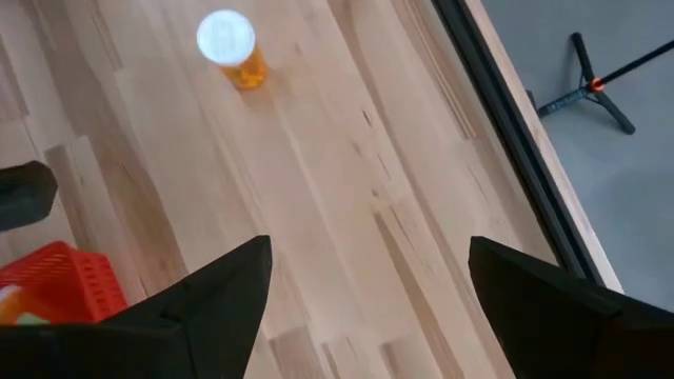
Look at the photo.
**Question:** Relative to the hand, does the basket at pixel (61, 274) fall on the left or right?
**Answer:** Left

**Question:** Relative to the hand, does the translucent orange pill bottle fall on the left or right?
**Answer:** Left

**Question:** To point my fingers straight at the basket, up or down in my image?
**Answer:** Down

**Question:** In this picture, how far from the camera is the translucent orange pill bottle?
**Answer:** 268 mm

